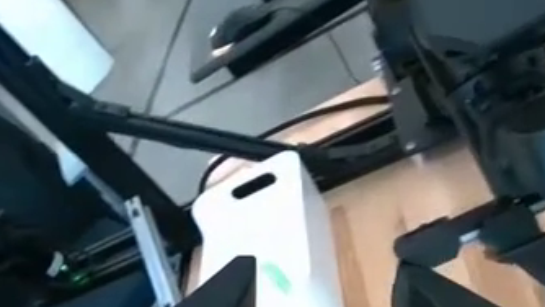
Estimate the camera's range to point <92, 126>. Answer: about 572 mm
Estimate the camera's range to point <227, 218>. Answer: about 588 mm
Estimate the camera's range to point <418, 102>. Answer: about 589 mm
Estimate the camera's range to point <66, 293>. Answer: about 762 mm
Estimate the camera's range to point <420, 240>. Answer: about 271 mm
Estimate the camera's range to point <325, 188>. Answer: about 613 mm
